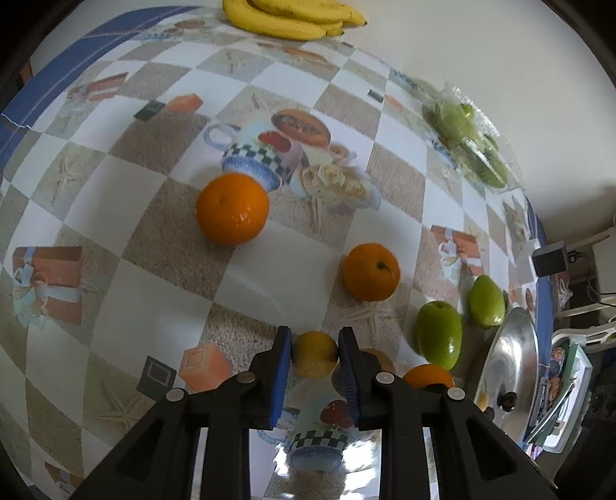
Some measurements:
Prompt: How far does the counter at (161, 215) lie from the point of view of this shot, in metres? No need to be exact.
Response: I'd say 0.12 metres.

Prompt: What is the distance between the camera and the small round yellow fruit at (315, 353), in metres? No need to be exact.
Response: Looks like 0.11 metres.

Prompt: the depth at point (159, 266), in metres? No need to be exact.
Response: 0.12 metres from the camera.

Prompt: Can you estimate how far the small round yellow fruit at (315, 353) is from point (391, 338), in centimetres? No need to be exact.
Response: It's about 7 centimetres.

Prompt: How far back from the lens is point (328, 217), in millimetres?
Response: 162 millimetres.

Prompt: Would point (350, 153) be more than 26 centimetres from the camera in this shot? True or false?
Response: false

